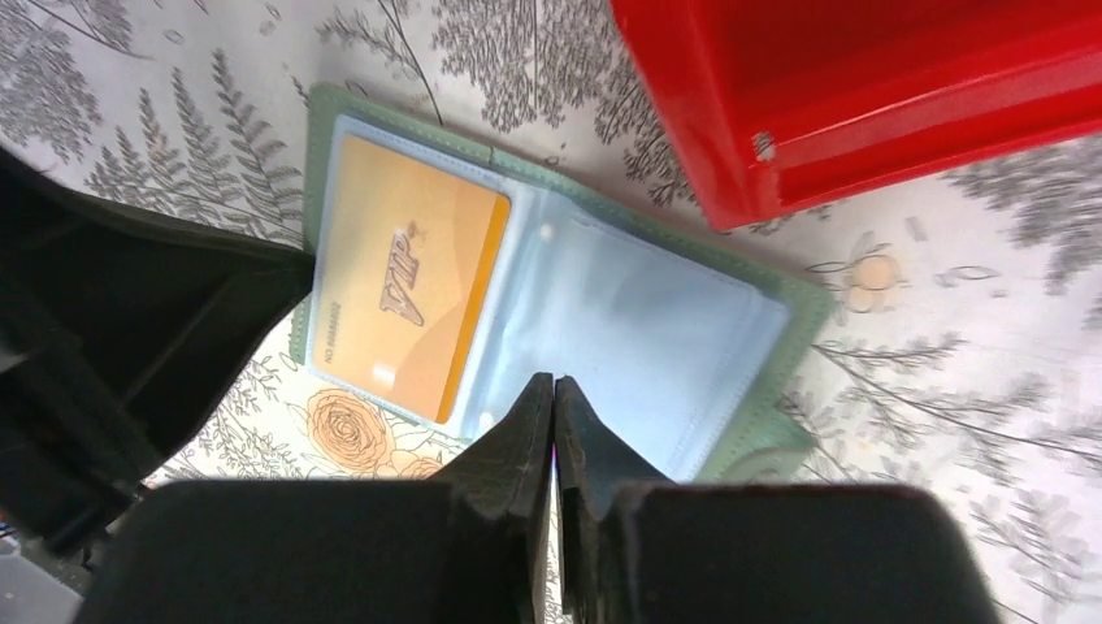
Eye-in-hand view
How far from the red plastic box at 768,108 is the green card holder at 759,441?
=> About 104 mm
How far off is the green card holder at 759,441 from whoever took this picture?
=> About 169 mm
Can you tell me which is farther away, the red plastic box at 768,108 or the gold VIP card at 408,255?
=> The gold VIP card
